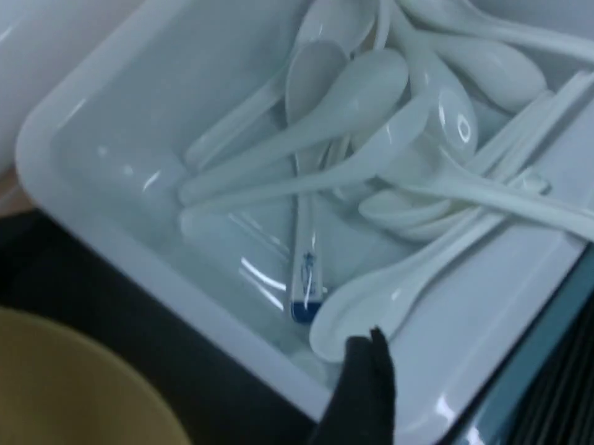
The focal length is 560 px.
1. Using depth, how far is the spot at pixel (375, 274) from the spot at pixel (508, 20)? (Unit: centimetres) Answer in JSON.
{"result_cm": 19.2}
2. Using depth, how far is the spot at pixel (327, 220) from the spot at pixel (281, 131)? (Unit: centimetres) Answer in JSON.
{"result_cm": 5.9}
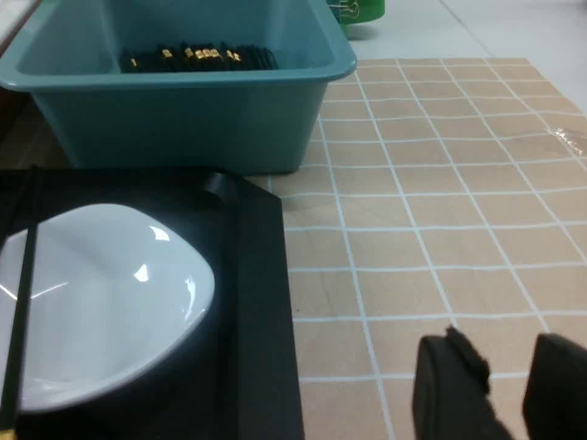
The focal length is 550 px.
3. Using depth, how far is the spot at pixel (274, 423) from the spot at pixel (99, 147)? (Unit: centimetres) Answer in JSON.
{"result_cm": 25.3}
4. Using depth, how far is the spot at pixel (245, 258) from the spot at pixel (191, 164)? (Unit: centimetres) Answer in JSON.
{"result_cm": 13.9}
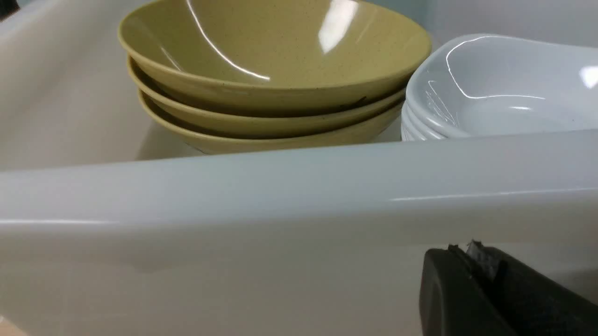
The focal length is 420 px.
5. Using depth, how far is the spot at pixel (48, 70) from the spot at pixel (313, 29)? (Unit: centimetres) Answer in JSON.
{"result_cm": 24.9}
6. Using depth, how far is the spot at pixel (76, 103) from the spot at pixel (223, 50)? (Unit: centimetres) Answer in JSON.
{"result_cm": 15.7}
